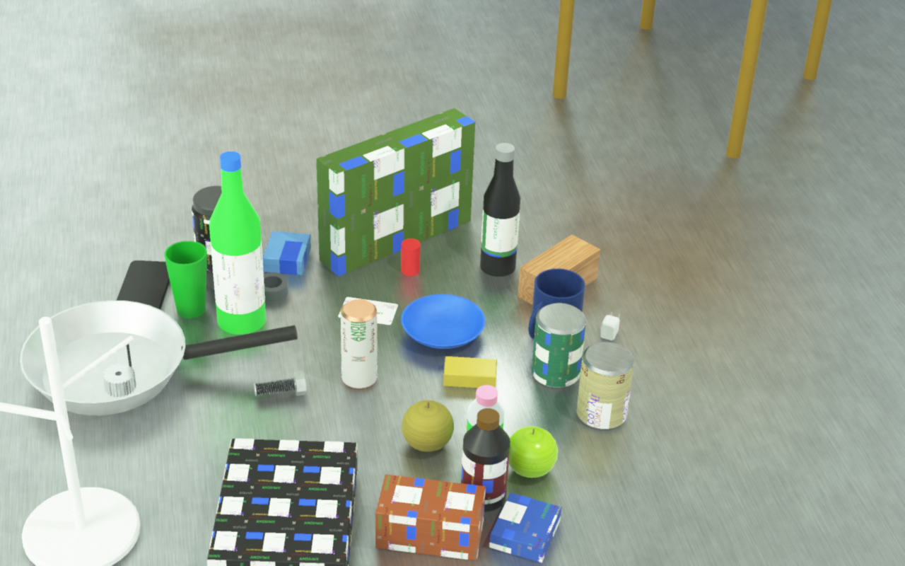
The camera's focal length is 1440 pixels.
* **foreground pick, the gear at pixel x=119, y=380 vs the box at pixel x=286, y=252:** the gear
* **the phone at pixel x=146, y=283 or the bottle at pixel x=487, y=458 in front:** the bottle
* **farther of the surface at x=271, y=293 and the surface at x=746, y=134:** the surface at x=746, y=134
